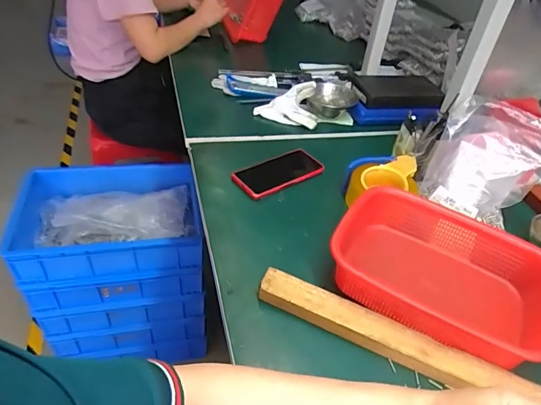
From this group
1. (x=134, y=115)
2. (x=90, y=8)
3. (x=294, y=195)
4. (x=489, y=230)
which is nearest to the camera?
(x=489, y=230)

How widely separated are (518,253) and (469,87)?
0.281 meters

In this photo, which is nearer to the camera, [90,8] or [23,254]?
[23,254]

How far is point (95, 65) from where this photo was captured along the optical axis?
1.206 metres

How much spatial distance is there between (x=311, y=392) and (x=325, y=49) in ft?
4.040

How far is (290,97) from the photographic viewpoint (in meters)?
0.911

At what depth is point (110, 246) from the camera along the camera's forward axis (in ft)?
2.858

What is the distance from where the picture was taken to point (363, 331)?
0.485 metres

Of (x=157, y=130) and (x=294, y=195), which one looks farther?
(x=157, y=130)

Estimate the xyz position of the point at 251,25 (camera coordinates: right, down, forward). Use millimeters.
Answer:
(-55, -525, 1229)

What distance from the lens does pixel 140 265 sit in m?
0.932

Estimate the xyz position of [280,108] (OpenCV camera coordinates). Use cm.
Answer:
(2.2, -20.8, 90.7)

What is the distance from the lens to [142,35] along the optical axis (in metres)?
1.089

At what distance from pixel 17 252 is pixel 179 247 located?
1.024ft

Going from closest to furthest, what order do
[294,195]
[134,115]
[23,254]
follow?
1. [294,195]
2. [23,254]
3. [134,115]

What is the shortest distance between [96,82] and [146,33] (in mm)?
215

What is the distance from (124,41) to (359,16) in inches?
29.07

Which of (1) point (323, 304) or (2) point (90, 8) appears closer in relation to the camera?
(1) point (323, 304)

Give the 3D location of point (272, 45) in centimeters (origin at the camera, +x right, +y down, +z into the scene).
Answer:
(0.7, -49.9, 131.6)

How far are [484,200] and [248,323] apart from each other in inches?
17.52

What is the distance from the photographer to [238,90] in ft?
3.167

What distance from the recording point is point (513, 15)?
911 mm

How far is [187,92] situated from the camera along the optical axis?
1120mm
